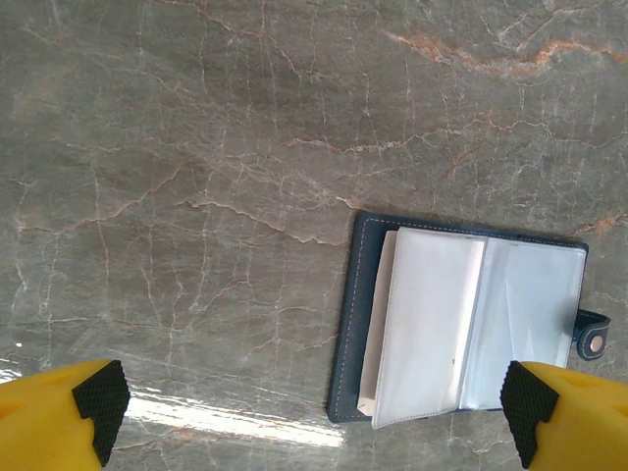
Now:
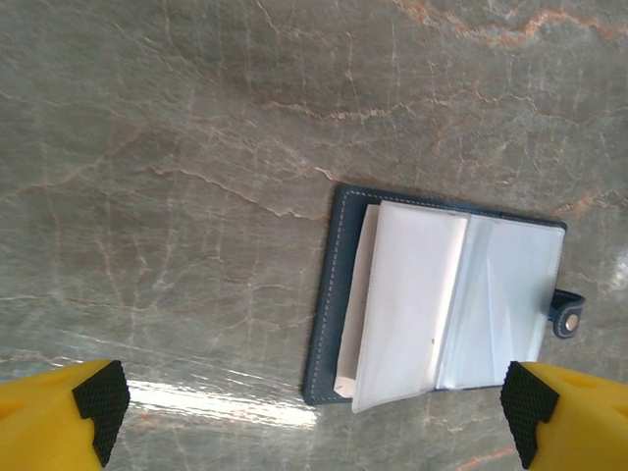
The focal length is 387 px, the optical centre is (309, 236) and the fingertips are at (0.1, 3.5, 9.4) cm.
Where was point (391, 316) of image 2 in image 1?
[411, 336]
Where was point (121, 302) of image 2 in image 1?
[160, 323]
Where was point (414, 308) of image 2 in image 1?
[433, 329]
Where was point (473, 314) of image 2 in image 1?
[494, 335]
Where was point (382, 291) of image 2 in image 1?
[401, 313]
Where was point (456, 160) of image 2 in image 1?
[472, 185]
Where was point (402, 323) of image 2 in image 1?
[422, 343]
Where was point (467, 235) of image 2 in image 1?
[485, 257]
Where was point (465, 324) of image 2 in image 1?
[486, 344]
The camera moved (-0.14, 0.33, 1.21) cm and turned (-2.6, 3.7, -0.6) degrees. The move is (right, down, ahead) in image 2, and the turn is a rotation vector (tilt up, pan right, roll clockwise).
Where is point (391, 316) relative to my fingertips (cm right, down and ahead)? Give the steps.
In image 1: (411, 336)
Lens distortion: small
With the camera's turn undone = (411, 336) rotated by (2.6, -3.7, 0.6) degrees = (383, 317)
Disparity in x = 383 - 391 = -8 px, too small to triangulate
Depth by eye ≈ 18.3 cm
Right of the camera = (x - centre x) × depth / focal length = (391 - 309) × 18.3 / 387 = 3.9 cm
Down from the camera = (y - centre y) × depth / focal length = (316 - 236) × 18.3 / 387 = 3.8 cm
From the fingertips = (right, down, depth) - fingertips = (3.9, 3.8, 18.3) - (0.1, 3.5, 9.4) = (3.8, 0.3, 8.9) cm
Between the fingers? no
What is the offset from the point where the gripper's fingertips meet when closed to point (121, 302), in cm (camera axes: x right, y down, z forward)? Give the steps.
In image 1: (160, 323)
Lens distortion: small, but the shift is too small to rely on once the turn is undone
Depth by eye ≈ 14.3 cm
Right of the camera = (x - centre x) × depth / focal length = (121 - 309) × 14.3 / 387 = -6.9 cm
Down from the camera = (y - centre y) × depth / focal length = (302 - 236) × 14.3 / 387 = 2.4 cm
From the fingertips = (right, down, depth) - fingertips = (-6.9, 2.4, 14.3) - (0.1, 3.5, 9.4) = (-7.0, -1.1, 4.9) cm
Between the fingers? no
